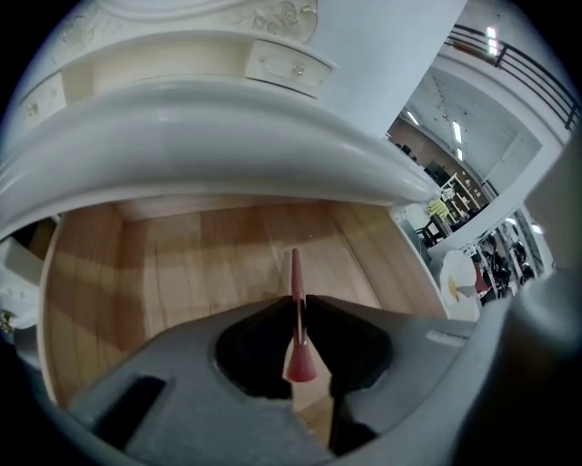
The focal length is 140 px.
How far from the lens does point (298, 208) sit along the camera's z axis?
22.3cm

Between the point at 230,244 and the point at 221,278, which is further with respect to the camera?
the point at 230,244

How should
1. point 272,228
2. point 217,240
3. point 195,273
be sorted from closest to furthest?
1. point 195,273
2. point 217,240
3. point 272,228

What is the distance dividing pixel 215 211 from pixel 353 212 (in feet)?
0.64

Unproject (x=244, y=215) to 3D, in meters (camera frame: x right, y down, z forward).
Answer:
(-0.068, -0.025, 0.182)

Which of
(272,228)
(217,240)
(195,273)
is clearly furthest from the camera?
(272,228)

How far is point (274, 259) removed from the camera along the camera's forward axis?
0.16 metres

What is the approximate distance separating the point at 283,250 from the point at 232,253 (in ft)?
0.20

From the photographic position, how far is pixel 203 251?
136mm

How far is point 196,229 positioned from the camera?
146 mm

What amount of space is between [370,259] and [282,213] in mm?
147

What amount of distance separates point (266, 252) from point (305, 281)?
58mm

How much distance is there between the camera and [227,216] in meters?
0.17

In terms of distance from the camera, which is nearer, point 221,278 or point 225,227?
point 221,278

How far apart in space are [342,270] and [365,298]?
0.05m

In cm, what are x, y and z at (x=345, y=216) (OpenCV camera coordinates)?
(8.2, -2.7, 21.0)

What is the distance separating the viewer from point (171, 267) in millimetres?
114

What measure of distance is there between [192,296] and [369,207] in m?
0.23

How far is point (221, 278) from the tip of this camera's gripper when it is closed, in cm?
8.5

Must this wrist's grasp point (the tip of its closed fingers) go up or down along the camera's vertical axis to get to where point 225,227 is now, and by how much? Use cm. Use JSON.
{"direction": "up", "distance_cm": 6.0}

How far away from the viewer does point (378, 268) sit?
0.556ft

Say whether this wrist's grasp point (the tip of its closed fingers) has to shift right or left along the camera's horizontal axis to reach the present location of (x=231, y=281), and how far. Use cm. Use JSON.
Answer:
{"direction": "left", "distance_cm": 7.3}

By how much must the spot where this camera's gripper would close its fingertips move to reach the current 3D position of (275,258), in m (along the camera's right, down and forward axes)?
(-0.029, -0.022, 0.053)

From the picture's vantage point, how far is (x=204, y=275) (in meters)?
0.12

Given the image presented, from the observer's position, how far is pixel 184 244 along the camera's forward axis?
0.13 metres

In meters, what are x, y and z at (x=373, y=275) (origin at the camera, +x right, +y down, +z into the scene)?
(0.114, 0.061, 0.177)

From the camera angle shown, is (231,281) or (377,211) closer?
(231,281)
